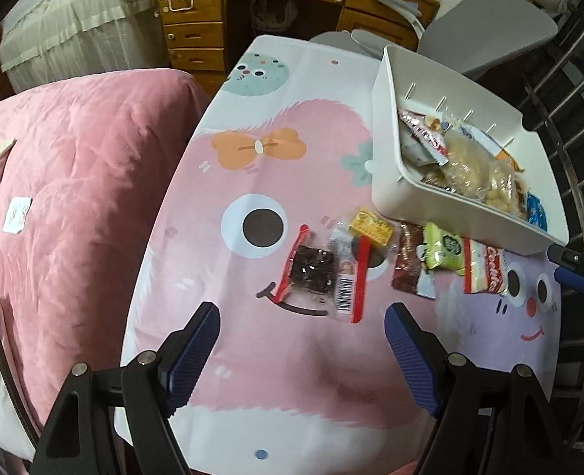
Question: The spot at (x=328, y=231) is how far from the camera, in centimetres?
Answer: 26.4

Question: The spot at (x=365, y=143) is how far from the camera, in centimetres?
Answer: 30.7

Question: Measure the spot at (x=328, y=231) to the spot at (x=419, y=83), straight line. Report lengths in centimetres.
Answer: 28.7

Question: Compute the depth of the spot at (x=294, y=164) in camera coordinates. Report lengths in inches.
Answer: 11.2

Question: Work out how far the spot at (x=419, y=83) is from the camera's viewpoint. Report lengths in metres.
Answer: 0.313

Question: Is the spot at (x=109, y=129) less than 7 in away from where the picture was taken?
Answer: No

